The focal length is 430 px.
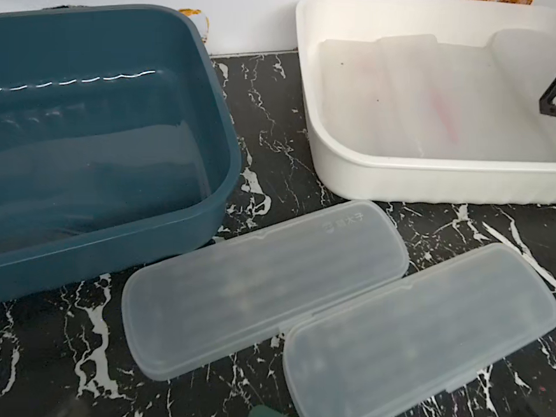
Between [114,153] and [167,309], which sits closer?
[167,309]

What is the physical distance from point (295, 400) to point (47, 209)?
0.781ft

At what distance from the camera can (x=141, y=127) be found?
0.412 m

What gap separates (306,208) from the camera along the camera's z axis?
381 mm

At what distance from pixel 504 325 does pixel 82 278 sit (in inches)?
12.10

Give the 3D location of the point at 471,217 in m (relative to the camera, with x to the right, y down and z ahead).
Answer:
(0.181, 0.007, 0.389)

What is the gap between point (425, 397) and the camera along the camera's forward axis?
0.294m

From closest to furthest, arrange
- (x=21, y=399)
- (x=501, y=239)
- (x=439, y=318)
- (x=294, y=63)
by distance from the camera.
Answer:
(x=21, y=399) → (x=439, y=318) → (x=501, y=239) → (x=294, y=63)

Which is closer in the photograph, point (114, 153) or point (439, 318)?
point (439, 318)

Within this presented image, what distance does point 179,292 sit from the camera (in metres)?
0.310

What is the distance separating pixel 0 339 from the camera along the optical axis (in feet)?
0.988

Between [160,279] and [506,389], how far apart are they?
257mm

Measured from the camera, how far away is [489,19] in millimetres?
474

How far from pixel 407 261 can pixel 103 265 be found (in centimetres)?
22.3

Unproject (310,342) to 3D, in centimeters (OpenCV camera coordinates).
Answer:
(2.3, 8.7, 30.4)

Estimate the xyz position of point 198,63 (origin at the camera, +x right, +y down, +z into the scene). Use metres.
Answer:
(-0.071, -0.123, 0.381)

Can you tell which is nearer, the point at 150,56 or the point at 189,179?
the point at 189,179

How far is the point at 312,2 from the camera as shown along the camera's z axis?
454 millimetres

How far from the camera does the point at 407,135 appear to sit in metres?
0.418

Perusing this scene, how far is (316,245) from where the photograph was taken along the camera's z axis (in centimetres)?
34.3

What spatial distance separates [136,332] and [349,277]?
15.5 centimetres

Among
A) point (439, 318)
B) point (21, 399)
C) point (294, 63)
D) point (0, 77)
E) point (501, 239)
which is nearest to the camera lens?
point (21, 399)

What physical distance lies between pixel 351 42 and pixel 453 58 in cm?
12.1
